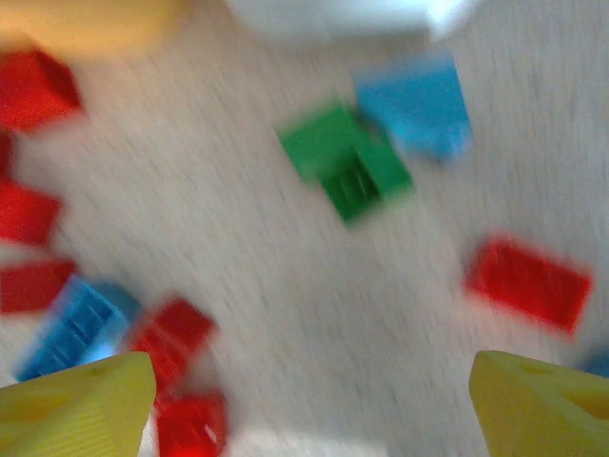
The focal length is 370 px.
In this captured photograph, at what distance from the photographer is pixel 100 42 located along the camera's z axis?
0.676ft

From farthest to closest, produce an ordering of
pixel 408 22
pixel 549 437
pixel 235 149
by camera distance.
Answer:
pixel 235 149 > pixel 408 22 > pixel 549 437

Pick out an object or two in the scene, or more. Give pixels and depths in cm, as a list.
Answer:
- green brick [347,162]: 18.9 cm
- blue brick [419,106]: 17.4 cm

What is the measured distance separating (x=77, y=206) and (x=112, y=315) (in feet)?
0.25

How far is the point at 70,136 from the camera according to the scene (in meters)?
0.23

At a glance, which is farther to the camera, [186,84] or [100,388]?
[186,84]

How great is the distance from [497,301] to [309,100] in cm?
14.4

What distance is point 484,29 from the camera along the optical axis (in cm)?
20.4

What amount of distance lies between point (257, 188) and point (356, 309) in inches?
3.43

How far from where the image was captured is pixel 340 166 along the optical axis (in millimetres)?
191

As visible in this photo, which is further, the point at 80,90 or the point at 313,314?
the point at 80,90

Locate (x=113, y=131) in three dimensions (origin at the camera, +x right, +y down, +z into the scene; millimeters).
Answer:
(-116, -61, 223)

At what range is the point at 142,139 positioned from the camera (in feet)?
0.72

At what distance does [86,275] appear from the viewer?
0.22m

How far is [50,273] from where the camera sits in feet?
0.68

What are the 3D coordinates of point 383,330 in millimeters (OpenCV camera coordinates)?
(41, 53, 199)

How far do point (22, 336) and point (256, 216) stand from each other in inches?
6.27

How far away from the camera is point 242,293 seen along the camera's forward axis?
0.21m
